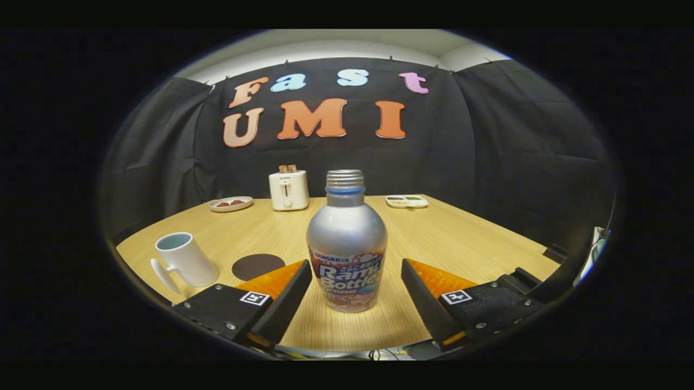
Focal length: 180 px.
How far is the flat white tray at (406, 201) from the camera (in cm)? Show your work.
Actual size ≈ 17.3 cm
Edges: (386, 201), (428, 201)
Apparent size = 428 - 386 = 42 px
Depth = focal length · actual size / apparent size = 180 · 17.3 / 42 = 74.1 cm
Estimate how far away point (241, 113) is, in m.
0.805
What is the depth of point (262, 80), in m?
0.759
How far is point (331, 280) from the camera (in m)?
0.141
